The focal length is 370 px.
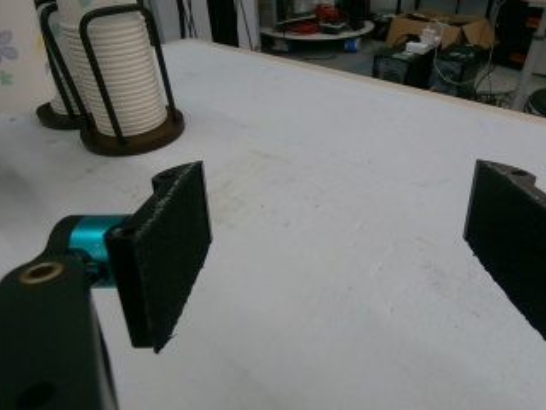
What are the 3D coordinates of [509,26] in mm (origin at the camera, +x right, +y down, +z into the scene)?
(1537, -1163, 2258)

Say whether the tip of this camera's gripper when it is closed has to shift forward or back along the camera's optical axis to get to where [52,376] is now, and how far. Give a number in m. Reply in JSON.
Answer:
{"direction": "back", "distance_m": 0.063}

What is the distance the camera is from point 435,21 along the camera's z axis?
7.503ft

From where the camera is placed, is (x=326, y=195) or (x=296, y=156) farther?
(x=296, y=156)

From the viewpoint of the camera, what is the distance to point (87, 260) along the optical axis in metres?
0.082

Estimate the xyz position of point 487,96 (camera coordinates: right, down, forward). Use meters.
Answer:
(1.161, -0.588, 1.899)

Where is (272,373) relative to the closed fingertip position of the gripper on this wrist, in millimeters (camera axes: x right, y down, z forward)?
(-20, 81, 83)

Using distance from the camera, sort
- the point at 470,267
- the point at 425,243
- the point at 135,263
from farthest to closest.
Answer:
1. the point at 425,243
2. the point at 470,267
3. the point at 135,263

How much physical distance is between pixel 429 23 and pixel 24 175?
103.22 inches

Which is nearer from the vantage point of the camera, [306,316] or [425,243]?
[306,316]

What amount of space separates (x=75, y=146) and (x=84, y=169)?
0.059 meters

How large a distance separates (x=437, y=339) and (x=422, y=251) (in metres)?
0.070

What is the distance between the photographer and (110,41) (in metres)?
0.348

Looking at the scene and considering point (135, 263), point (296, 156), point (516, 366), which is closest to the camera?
point (135, 263)

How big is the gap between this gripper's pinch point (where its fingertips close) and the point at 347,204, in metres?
0.196

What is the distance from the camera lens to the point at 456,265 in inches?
9.47

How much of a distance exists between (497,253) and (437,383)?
0.119 meters

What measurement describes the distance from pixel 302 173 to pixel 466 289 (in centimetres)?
17.3

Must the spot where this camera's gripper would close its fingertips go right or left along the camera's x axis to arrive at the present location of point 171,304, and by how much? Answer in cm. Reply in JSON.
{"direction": "left", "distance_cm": 4.3}

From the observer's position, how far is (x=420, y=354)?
194 mm

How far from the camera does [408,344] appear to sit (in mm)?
199

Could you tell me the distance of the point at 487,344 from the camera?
0.194 metres

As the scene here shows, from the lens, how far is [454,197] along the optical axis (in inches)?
11.81

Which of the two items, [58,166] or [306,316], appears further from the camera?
[58,166]

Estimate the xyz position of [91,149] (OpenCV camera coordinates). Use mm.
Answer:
(-183, -57, 395)

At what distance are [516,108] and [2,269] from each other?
74.74 inches

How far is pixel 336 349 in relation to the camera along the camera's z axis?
0.201 meters
